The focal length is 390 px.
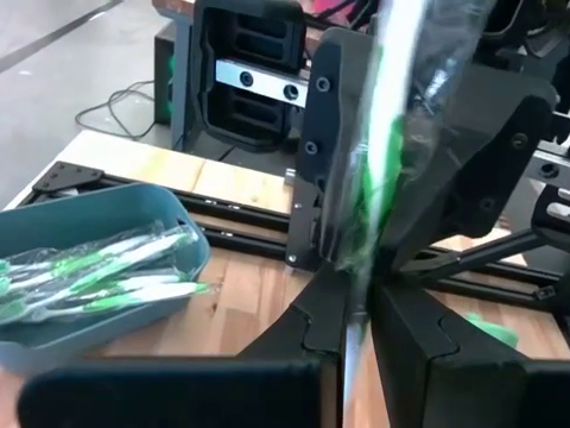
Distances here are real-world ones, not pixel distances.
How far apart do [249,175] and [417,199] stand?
0.559m

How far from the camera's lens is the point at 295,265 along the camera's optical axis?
0.509 metres

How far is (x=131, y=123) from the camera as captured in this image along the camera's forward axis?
2.219 metres

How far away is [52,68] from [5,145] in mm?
809

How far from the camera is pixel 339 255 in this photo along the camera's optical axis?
0.311ft

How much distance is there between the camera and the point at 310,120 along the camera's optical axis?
145 mm

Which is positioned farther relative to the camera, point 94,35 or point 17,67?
point 94,35

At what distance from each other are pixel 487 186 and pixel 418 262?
0.428 meters

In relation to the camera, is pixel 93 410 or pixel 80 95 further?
pixel 80 95

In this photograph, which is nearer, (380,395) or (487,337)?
(487,337)

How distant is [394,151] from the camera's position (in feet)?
0.300

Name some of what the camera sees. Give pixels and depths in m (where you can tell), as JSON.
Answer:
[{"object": "green stretch", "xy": [355, 279], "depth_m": 0.094}, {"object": "grey-blue bin", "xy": [12, 333]}]

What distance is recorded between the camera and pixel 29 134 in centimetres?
195.7

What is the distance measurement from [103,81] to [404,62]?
275.2cm

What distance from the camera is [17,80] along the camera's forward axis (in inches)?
89.42

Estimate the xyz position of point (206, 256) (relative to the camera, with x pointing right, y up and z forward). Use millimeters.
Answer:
(-78, -42, 395)

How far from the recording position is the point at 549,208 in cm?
14.9

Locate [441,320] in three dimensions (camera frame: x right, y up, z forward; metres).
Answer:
(0.028, -0.019, 0.067)
